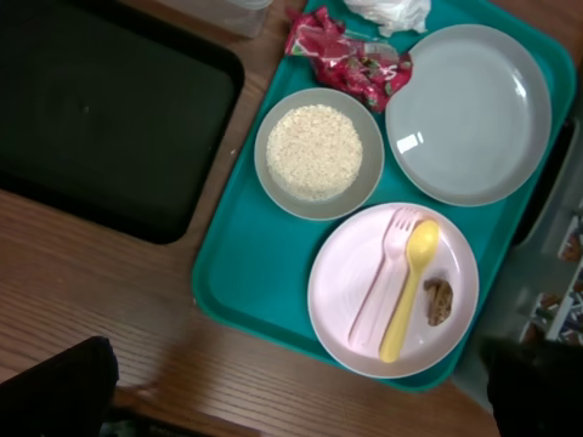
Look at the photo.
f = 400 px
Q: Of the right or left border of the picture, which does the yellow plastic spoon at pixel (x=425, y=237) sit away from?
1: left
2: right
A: 1
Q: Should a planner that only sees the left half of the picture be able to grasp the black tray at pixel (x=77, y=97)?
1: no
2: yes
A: 2
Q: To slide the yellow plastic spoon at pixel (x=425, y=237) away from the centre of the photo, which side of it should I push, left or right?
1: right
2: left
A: 2
